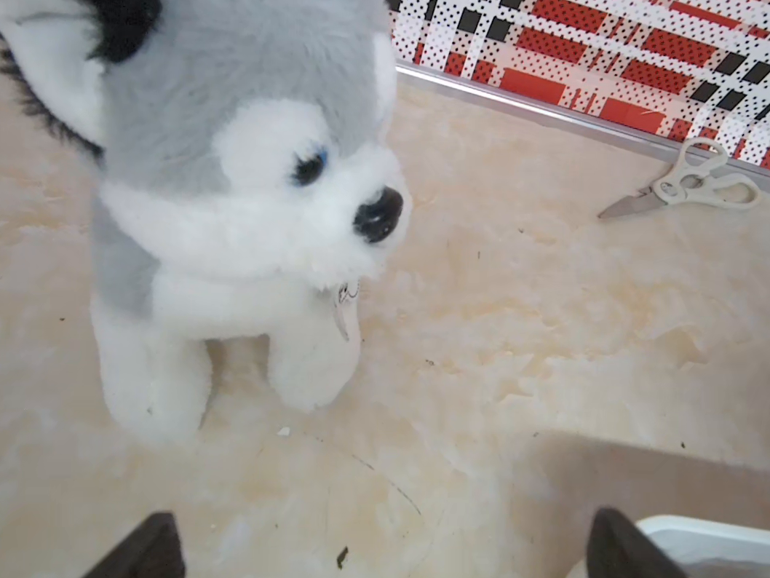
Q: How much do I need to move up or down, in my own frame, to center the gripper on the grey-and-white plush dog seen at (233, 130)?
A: 2.3 inches up
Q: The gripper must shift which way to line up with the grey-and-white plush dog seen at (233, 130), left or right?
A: left
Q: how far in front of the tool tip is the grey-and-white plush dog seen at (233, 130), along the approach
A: around 2.6 inches
